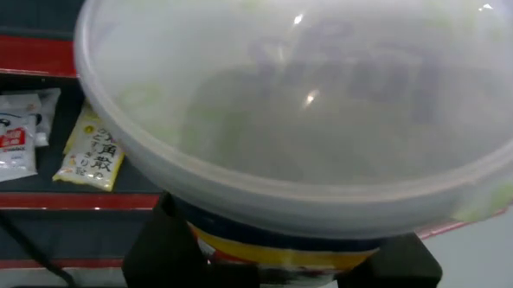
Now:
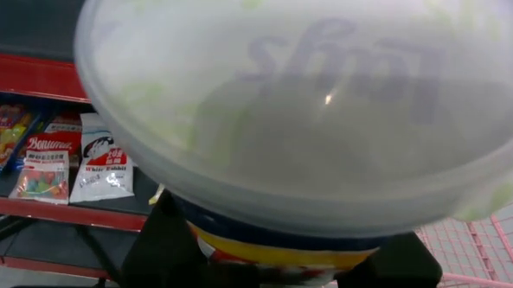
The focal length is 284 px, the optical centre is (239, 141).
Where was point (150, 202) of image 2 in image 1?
[54, 179]
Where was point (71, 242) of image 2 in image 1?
out of view
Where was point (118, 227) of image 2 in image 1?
[25, 207]
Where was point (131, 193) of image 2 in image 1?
[33, 172]
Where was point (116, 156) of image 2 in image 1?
[13, 138]
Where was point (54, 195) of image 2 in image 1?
out of view
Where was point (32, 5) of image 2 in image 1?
out of view
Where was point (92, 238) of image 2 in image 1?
[17, 228]
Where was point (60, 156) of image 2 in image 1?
out of view
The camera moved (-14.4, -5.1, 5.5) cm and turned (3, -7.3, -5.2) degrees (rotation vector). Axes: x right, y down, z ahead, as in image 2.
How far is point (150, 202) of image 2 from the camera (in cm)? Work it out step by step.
Same point in image 1: (54, 179)
Lens distortion: small
Corrected for the turn = (54, 179) rotated by (-3, 7.3, 5.2) degrees = (98, 177)
Shift in x = 98 − 150 = -52 px
Pixels from centre = 98 − 239 = -141 px
Depth = (focal length × move right − pixels from centre × move ahead) / shift = (284 × (-14.4) − (-141) × 5.5) / (-52) = (-4089.6 − (-775.5)) / (-52) = -3314.1 / (-52) = 63.7 cm
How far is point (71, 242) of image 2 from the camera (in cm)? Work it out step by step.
Same point in image 1: out of view, so can't triangulate
Estimated depth ≈ 96.5 cm
